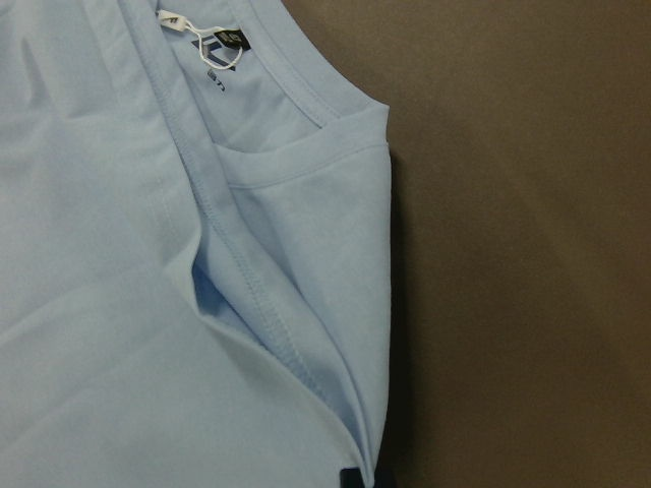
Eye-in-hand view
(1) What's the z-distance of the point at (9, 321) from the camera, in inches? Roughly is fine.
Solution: 11 in
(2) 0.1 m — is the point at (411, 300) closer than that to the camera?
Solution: no
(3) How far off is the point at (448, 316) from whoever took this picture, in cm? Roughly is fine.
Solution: 21 cm
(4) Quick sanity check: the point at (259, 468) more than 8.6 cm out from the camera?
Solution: yes
